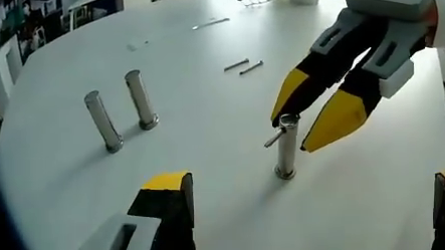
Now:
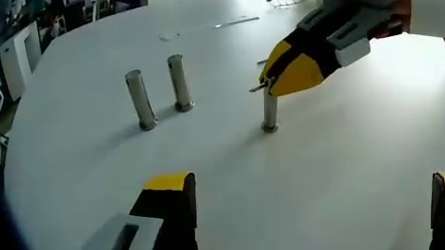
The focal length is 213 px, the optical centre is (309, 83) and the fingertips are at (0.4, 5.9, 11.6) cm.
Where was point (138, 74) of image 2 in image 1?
[96, 96]
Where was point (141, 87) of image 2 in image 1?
[101, 109]
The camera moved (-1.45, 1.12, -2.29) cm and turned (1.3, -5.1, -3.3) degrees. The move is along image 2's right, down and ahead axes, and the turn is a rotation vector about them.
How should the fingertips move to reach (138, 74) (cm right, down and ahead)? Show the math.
Match in image 1: (96, 96)
Lens distortion: too large to triangulate
Depth by eye ≈ 16.0 cm
Right of the camera ≈ -17.0 cm
Down from the camera ≈ -0.8 cm
From the fingertips = (right, down, depth) − fingertips = (-17.0, -0.8, 16.0) − (0.4, 5.9, 11.6) = (-17.4, -6.7, 4.4) cm
Between the fingers? no
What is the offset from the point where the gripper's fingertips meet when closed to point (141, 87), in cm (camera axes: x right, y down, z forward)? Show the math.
Match in image 1: (101, 109)
Lens distortion: too large to triangulate
Depth by eye ≈ 16.5 cm
Right of the camera ≈ -16.9 cm
Down from the camera ≈ 0.4 cm
From the fingertips = (right, down, depth) − fingertips = (-16.9, 0.4, 16.5) − (0.4, 5.9, 11.6) = (-17.3, -5.5, 4.9) cm
Between the fingers? no
